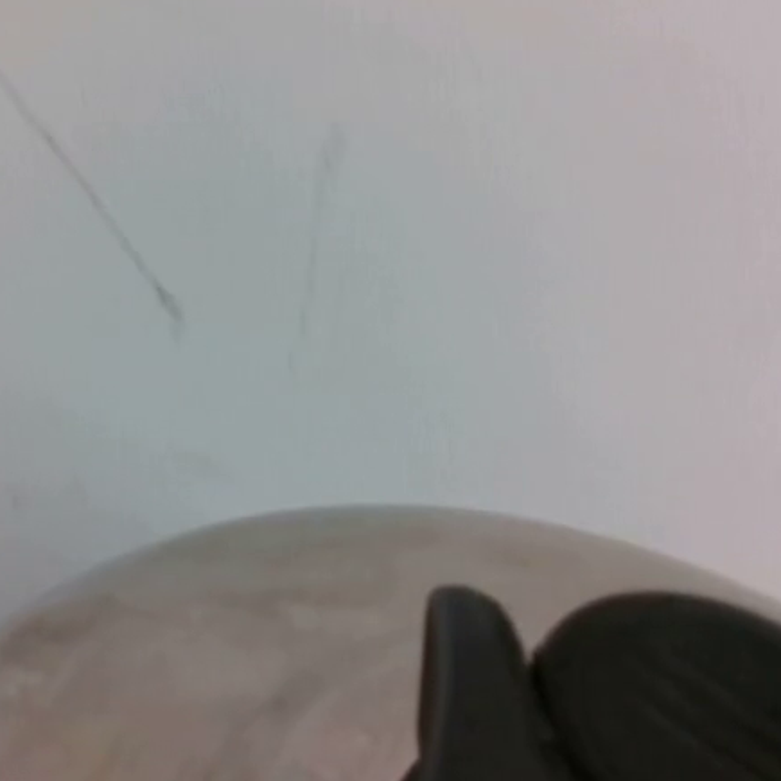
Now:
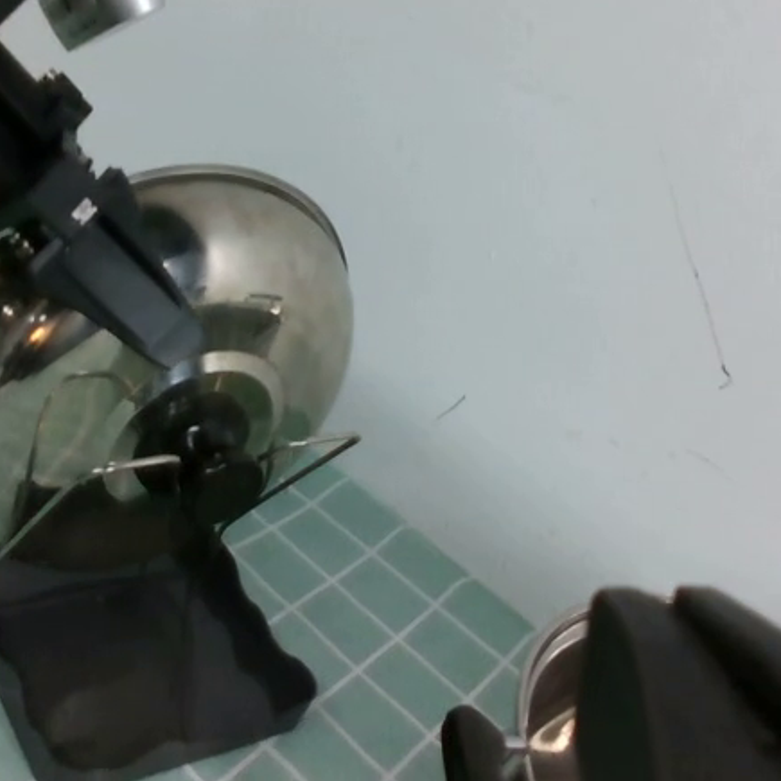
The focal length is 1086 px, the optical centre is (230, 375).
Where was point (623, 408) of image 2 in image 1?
[69, 468]
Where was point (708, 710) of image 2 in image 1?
on the gripper
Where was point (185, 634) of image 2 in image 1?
out of view
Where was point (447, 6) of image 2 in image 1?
out of view
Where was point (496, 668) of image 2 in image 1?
out of view
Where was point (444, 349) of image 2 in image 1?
out of view
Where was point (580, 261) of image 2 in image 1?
out of view
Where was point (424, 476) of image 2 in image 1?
out of view
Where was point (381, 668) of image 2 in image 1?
out of view
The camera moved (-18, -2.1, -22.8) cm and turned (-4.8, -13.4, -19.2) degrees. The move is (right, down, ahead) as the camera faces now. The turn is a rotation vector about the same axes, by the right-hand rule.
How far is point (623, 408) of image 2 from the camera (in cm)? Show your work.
Same point in image 1: (69, 468)
Lens distortion: small
Corrected for the turn = (69, 468) rotated by (4.8, 13.4, 19.2) degrees = (314, 362)
Shift in x = 314 - 623 = -309 px
Pixels from centre = 314 - 230 = 84 px
Depth = (focal length * move right - pixels from centre * move ahead) / shift = (1086 * (-18) - 84 * (-22.8)) / (-309) = (-19548 - (-1915.2)) / (-309) = -17632.8 / (-309) = 57.1 cm
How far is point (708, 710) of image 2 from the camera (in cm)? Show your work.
Same point in image 1: it moves with the camera, so can't triangulate
Estimated depth: about 9.0 cm
